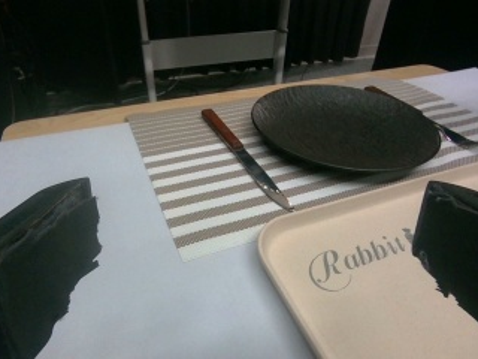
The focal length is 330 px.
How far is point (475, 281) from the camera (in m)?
0.068
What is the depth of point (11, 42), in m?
1.580
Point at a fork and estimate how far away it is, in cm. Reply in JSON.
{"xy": [456, 138], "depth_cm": 39.0}
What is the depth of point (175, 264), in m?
0.238
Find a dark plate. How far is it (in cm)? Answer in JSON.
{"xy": [344, 127], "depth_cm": 38.8}
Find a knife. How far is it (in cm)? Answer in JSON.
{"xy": [218, 126], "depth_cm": 38.8}
